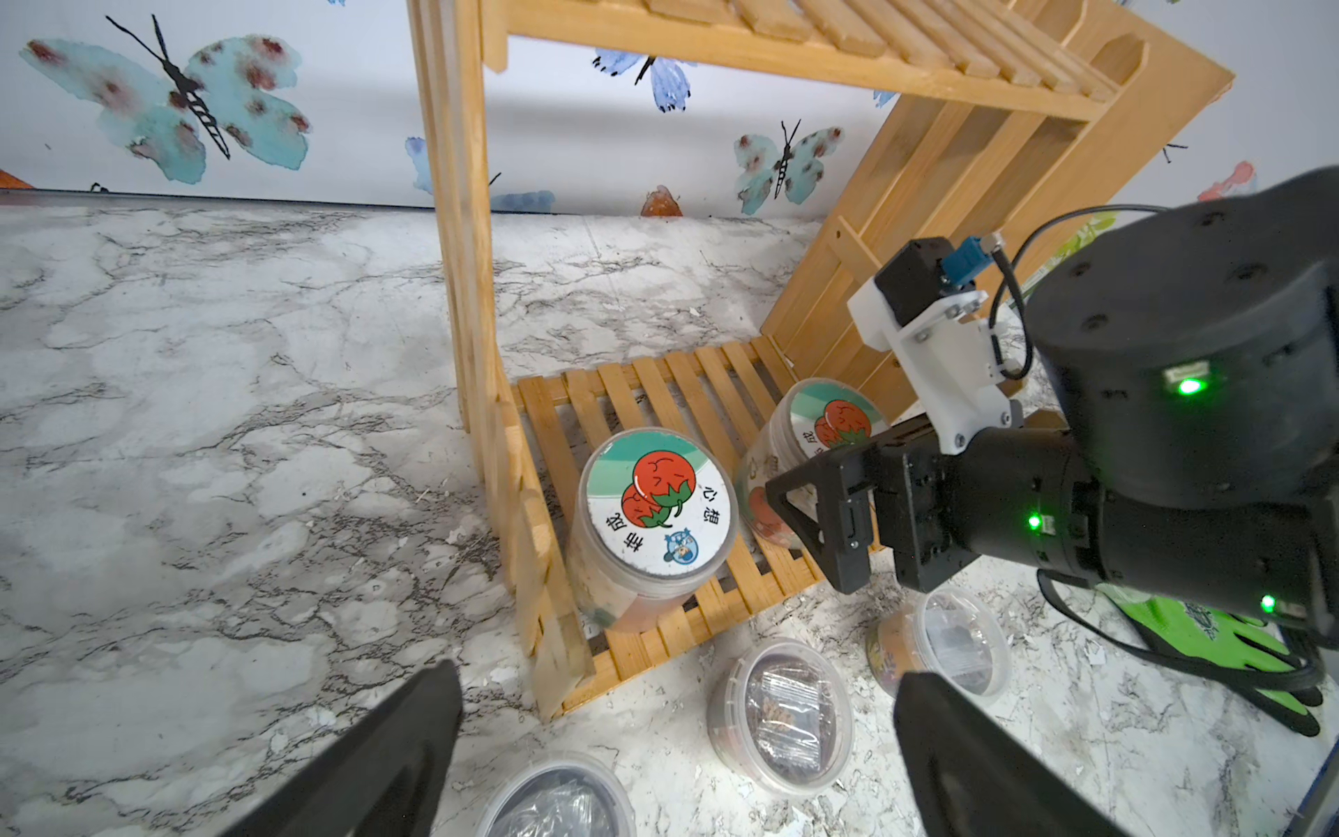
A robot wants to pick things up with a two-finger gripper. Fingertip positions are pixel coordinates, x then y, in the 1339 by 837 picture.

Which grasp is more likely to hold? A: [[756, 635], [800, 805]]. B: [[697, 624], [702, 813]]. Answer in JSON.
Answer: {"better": "A", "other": "slips"}

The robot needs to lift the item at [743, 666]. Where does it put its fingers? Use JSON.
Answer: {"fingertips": [[750, 630], [790, 819]]}

